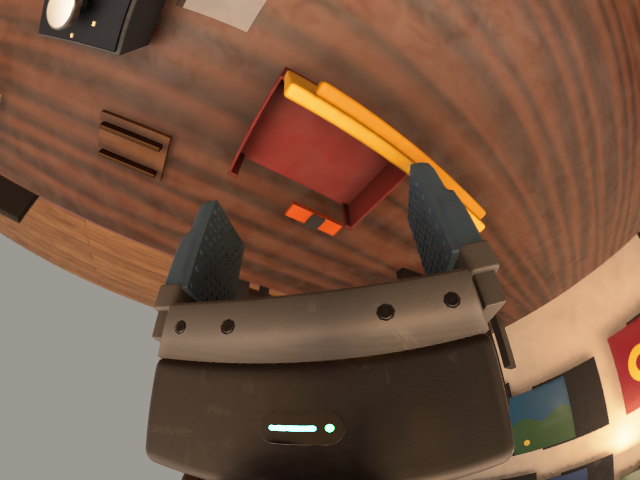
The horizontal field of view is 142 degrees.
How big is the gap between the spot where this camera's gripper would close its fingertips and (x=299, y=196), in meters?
0.247

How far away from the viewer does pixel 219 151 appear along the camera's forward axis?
12.08 inches

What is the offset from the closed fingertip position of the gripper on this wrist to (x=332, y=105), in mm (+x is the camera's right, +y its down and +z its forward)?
(8, -47, -20)

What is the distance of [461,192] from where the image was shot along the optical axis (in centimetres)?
15.0

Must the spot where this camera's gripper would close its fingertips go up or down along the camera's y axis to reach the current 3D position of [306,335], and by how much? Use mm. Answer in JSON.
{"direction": "down", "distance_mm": 40}

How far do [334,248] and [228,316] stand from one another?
1.310 feet

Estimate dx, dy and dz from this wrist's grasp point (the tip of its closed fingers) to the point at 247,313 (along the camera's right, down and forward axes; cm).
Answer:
(-1.9, 3.7, -6.2)

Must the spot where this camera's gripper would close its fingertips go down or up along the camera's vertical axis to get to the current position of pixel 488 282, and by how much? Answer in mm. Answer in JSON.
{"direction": "down", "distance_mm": 29}

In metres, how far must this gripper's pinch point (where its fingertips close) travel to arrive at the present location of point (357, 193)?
0.248

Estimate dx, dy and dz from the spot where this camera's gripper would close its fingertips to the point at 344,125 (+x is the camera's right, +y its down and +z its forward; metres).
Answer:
(0.014, -0.039, -0.014)

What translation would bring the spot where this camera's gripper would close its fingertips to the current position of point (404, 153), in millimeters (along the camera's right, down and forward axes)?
(48, -31, -1)

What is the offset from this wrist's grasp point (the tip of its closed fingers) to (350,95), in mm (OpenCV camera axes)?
(36, -147, 129)

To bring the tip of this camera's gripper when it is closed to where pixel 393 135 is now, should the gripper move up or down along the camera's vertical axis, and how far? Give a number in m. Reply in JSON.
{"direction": "up", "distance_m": 0.038}

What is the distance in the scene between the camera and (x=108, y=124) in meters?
0.237

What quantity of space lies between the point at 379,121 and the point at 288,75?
3.05 inches

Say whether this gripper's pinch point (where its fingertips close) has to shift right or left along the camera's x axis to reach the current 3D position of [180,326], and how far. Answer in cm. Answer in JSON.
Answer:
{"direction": "left", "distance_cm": 4.1}

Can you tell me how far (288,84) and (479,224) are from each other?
0.164 metres

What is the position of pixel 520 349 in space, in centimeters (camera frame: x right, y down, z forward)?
(256.4, 140.0, 239.2)

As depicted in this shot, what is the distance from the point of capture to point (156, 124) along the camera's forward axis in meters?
0.264

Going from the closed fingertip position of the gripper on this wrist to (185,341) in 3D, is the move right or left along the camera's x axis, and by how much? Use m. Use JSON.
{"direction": "left", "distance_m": 0.038}
